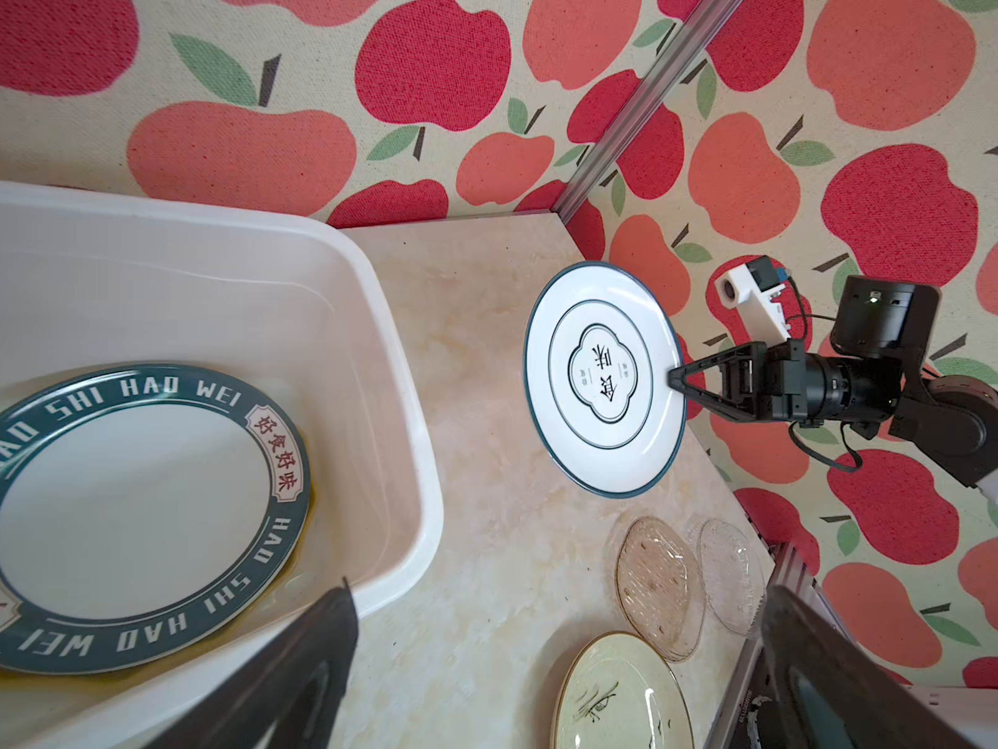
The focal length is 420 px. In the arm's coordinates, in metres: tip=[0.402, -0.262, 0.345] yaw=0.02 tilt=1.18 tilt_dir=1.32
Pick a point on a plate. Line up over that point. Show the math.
Plate: at (140, 474)
Where the gripper would land: (319, 672)
Error right in the image ≈ -0.149 m
Error up in the image ≈ 0.104 m
Image right, in the arm's axes = (cos(yaw), sin(yaw)) = (cos(0.02), sin(0.02)) = (1.000, 0.020)
Image up, in the arm's axes = (-sin(yaw), cos(yaw)) = (-0.020, 1.000)
Move = error right · image right + error up · image up = -0.149 · (1.000, 0.020) + 0.104 · (-0.020, 1.000) = (-0.151, 0.101) m
Target = tip + move = (0.402, -0.262) + (-0.151, 0.101) = (0.251, -0.161) m
Length of the move = √((-0.151)² + 0.101²) = 0.182 m
Already lined up (within 0.02 m)? 0.182 ≥ 0.02, so no
